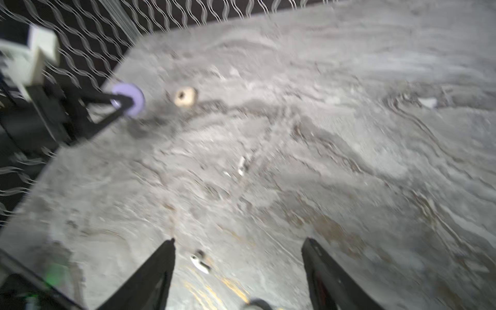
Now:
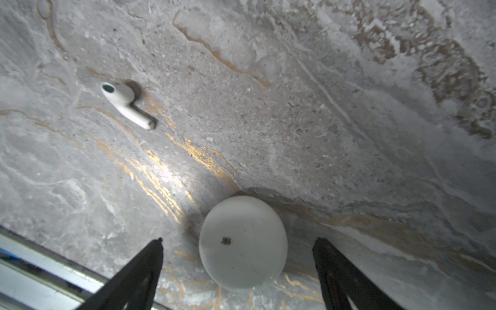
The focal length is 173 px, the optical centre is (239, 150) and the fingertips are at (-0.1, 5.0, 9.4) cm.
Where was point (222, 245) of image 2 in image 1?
out of view
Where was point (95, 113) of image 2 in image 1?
[185, 267]
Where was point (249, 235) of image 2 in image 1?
out of view
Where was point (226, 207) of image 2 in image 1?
out of view
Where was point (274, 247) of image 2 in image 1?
out of view
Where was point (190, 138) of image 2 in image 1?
[225, 275]
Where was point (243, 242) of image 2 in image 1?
out of view
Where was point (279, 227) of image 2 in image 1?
out of view
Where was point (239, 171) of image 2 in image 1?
[248, 291]
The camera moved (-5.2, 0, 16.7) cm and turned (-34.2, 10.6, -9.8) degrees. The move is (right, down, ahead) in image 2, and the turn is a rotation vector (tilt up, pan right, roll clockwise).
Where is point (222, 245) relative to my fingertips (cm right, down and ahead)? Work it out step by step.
Match in image 1: out of view, so can't triangulate
Estimated depth ≈ 9.1 cm
Right of the camera ≈ -0.9 cm
Down from the camera ≈ 4.7 cm
From the fingertips = (right, down, depth) - fingertips = (-0.9, 4.7, 9.1) - (-0.1, 5.0, 9.4) = (-0.8, -0.3, -0.3) cm
Would closing now pinch that exact spot? yes
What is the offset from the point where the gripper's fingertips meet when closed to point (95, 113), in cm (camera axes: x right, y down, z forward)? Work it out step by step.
Match in image 1: (185, 267)
Lens distortion: small
With the camera's turn undone = (185, 267) rotated by (34.2, -10.6, 9.8) degrees = (150, 142)
Parallax in x = 150 - 95 = 55 px
Pixels from centre = 150 - 239 = -89 px
Depth = (focal length × move right - pixels from centre × move ahead) / parallax = (173 × (-5.2) - (-89) × 16.7) / 55 = (-899.6 - (-1486.3)) / 55 = 586.7 / 55 = 10.7 cm
Right of the camera = (x - centre x) × depth / focal length = (95 - 239) × 10.7 / 173 = -8.9 cm
Down from the camera = (y - centre y) × depth / focal length = (113 - 150) × 10.7 / 173 = -2.3 cm
From the fingertips = (right, down, depth) - fingertips = (-8.9, -2.3, 10.7) - (-0.1, 5.0, 9.4) = (-8.8, -7.3, 1.3) cm
Would closing now pinch that exact spot? no
